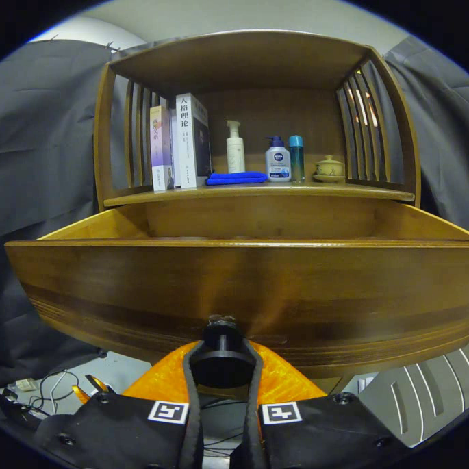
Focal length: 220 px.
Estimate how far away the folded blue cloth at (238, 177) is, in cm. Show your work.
Actual span ~ 13.4 cm
Endpoints: (207, 179), (267, 176)
Apparent span = sqrt((267 - 207)**2 + (179 - 176)**2) = 60 px
Depth = focal length * actual span / apparent span = 220 * 13.4 / 60 = 49.1 cm
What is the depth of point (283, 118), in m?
0.53
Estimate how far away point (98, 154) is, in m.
0.32
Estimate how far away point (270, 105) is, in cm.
51.7
